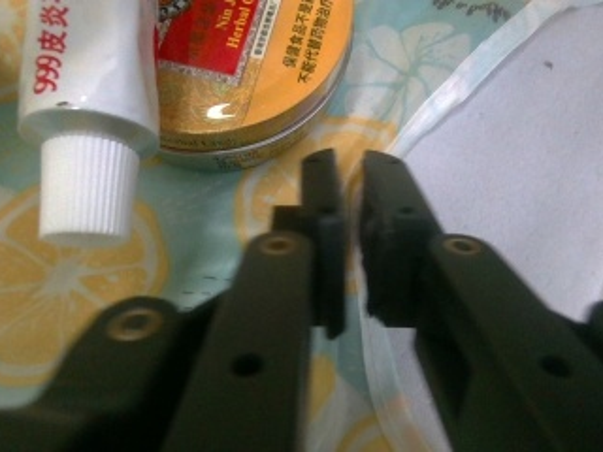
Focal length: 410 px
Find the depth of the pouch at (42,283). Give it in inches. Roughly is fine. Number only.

4

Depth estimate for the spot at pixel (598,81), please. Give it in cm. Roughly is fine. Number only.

12

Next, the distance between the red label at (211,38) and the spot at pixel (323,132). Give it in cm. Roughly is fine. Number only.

4

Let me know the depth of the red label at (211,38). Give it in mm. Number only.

97

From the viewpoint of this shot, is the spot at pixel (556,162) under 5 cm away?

no

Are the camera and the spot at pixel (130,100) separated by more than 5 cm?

yes

